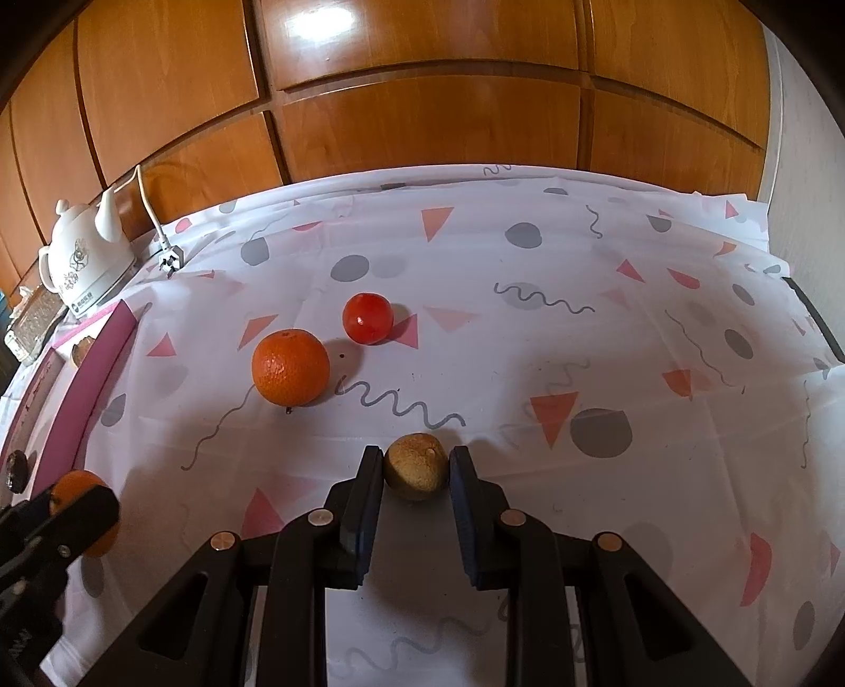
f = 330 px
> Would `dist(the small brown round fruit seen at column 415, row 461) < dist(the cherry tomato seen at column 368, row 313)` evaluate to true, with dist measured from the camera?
yes
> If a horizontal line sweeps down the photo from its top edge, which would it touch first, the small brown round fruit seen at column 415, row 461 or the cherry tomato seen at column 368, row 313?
the cherry tomato
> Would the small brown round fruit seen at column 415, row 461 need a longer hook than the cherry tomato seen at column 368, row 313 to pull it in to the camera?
no
